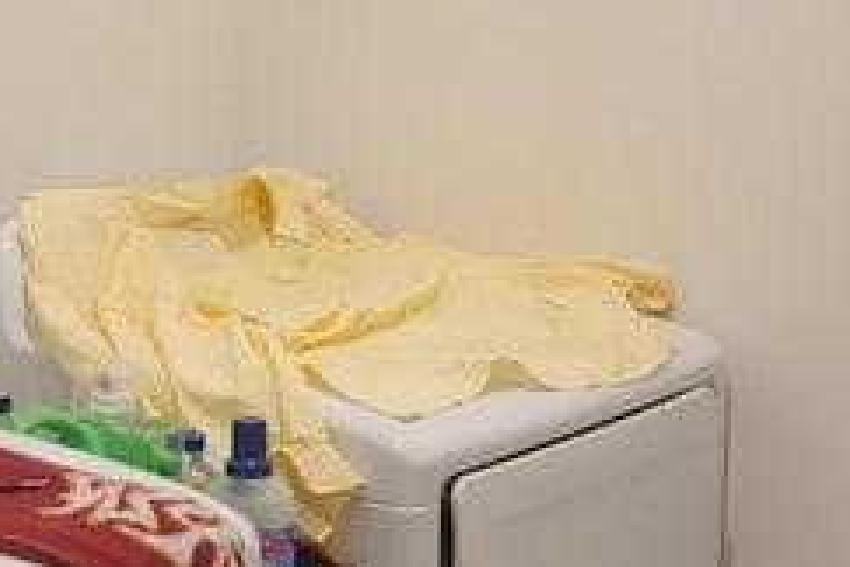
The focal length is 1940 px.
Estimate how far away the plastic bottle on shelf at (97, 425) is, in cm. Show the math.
Opposite edges: (14, 405), (185, 456)
True span ~ 17.8 cm
Apparent span = sqrt((185 - 14)**2 + (456 - 405)**2) = 178 px
Depth = focal length * true span / apparent span = 1940 * 17.8 / 178 = 194.0 cm
